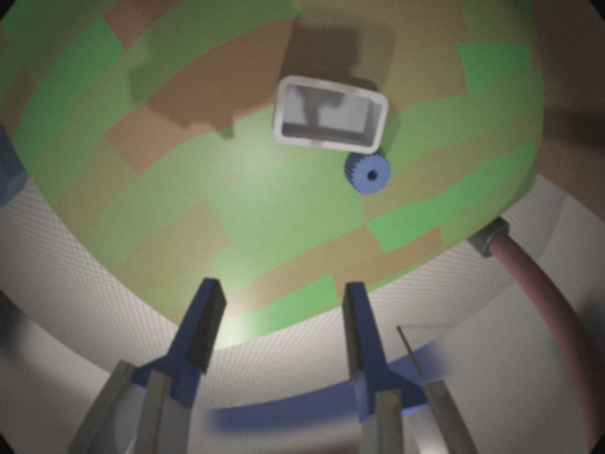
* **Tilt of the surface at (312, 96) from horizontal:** 0 deg
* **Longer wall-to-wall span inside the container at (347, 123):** 7.8cm
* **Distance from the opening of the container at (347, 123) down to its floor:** 2.5cm
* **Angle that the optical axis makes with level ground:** 54 deg
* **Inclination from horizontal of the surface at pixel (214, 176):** 0 deg
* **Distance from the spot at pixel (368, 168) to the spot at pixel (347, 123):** 4.5cm
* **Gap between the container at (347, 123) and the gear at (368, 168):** 0.4cm
